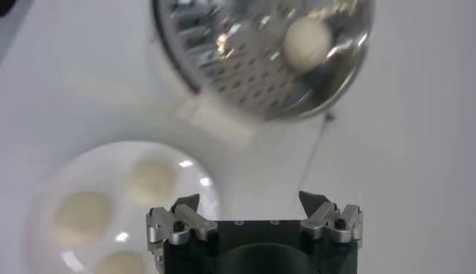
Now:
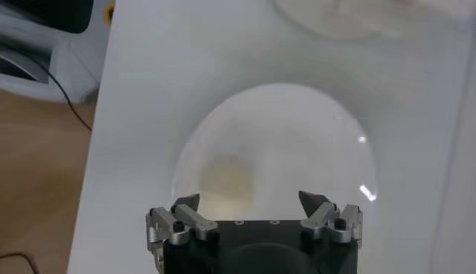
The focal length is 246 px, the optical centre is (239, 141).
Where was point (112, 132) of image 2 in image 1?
out of view
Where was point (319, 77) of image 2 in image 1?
[191, 138]
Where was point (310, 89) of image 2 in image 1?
[175, 149]
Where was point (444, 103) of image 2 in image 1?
[290, 175]
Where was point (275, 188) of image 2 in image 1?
[132, 222]
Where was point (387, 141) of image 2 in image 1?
[238, 197]
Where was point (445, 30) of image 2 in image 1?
[300, 121]
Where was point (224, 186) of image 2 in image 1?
[84, 215]
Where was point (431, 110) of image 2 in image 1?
[278, 178]
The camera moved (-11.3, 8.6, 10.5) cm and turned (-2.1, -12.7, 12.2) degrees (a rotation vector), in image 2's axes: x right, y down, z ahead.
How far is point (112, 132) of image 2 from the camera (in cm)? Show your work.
Match in image 1: out of view, so can't triangulate
Depth ≈ 31.8 cm
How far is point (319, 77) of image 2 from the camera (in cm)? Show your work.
Match in image 1: (191, 138)
Lens distortion: small
Without the rotation = (191, 138) rotated by (2.1, 12.7, -12.2) degrees = (245, 133)
Shift in x = 245 − 319 = -74 px
Pixels from centre = 245 − 239 = 6 px
Depth = (focal length × move right − pixels from centre × move ahead) / shift = (246 × (-11.3) − 6 × 10.5) / (-74) = (-2779.8 − 63) / (-74) = -2842.8 / (-74) = 38.4 cm
